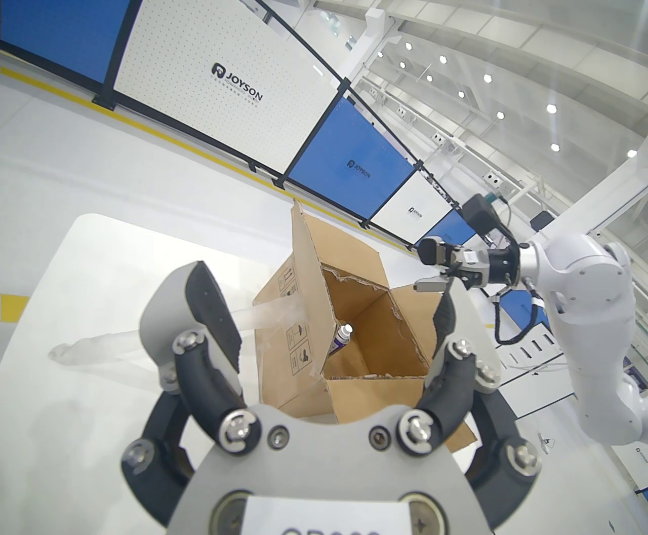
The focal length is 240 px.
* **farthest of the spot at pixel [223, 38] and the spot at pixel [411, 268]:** the spot at pixel [411, 268]
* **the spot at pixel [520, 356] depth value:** 243 centimeters
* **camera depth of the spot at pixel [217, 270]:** 52 centimeters
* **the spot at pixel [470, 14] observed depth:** 449 centimeters
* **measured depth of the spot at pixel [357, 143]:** 254 centimeters
